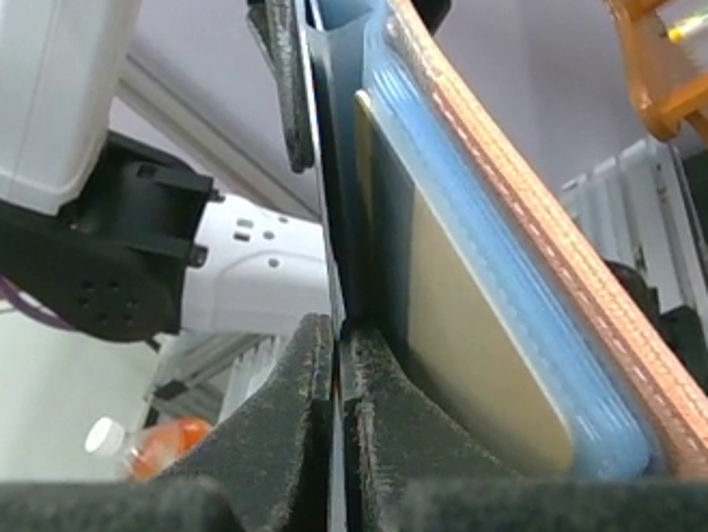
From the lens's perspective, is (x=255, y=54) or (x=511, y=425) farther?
(x=255, y=54)

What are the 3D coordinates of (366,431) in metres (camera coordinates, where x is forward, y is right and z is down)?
(0.092, 0.001, 0.018)

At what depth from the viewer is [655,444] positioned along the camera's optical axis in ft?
0.266

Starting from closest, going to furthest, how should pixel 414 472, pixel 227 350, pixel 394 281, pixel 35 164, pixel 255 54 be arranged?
pixel 414 472 → pixel 394 281 → pixel 35 164 → pixel 255 54 → pixel 227 350

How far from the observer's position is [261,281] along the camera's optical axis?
436 millimetres

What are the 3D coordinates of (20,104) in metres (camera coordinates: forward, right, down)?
(0.365, -0.146, -0.071)

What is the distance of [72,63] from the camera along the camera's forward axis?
35.1 centimetres

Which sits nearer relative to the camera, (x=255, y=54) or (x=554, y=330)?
(x=554, y=330)

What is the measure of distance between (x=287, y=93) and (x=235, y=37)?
1.735 ft

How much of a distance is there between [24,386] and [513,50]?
238.3 centimetres

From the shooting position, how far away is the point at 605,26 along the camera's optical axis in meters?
0.657

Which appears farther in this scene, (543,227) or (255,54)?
(255,54)

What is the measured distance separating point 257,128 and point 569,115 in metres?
0.272

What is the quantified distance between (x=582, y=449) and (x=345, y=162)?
5.7 centimetres

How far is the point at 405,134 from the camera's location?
0.103 metres

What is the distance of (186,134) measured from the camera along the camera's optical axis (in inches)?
28.96

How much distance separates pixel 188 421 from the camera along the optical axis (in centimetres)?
72.2

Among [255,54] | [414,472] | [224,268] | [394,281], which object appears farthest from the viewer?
[255,54]

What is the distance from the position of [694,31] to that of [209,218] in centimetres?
30.9

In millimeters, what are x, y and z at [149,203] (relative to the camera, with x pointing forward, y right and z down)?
(436, -106, -33)

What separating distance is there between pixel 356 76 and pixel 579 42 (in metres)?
0.603

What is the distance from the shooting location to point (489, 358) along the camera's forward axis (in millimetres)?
97

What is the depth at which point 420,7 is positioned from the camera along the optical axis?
23.0cm
